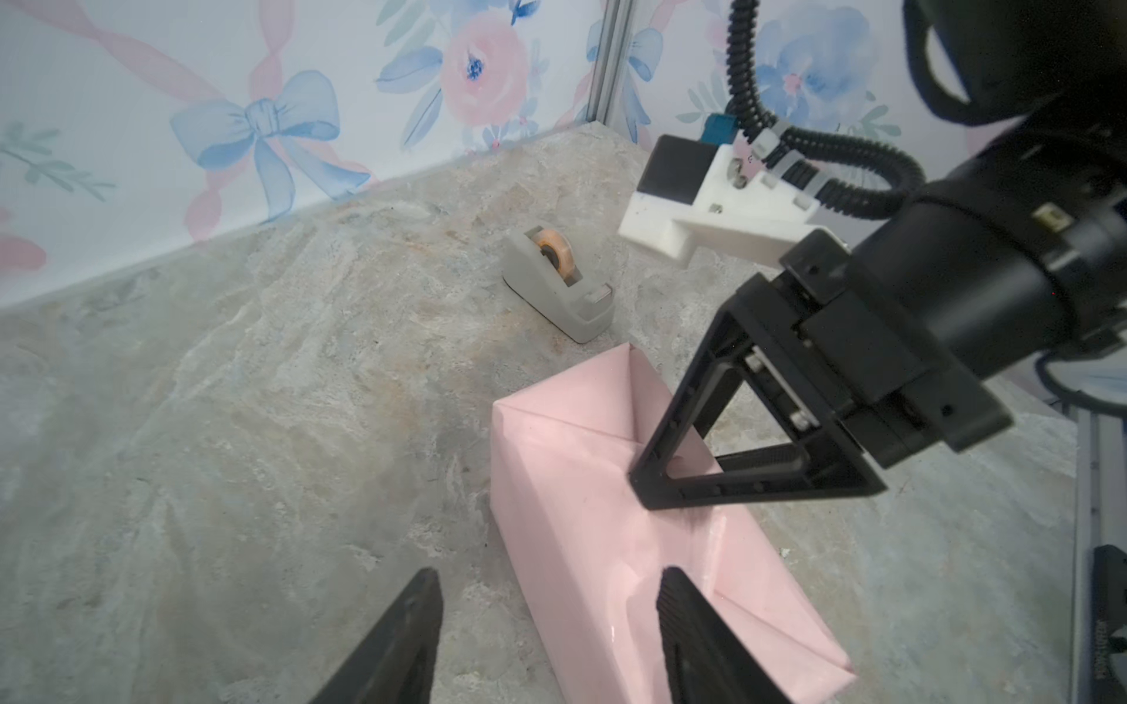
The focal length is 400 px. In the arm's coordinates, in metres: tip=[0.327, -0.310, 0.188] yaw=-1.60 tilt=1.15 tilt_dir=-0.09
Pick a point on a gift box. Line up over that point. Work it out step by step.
Gift box: pixel (592, 548)
Spot straight below the gripper: (516, 650)
Error right in the image ≈ 0.020 m
Error up in the image ≈ 0.021 m
Image right, in the arm's axes = (cos(yaw), sin(yaw)) = (cos(-1.60), sin(-1.60)) = (-0.029, -1.000)
Image up, in the arm's axes = (-sin(yaw), cos(yaw)) = (1.000, -0.029)
Move = error right × image right + error up × image up = 0.020 × (-0.029, -1.000) + 0.021 × (1.000, -0.029) = (0.020, -0.021) m
New position = tip + move = (0.327, -0.310) + (0.020, -0.021) = (0.347, -0.331) m
Distance to move = √(0.020² + (-0.021)²) = 0.029 m
Lined up already (within 0.02 m)? 0.029 ≥ 0.02, so no
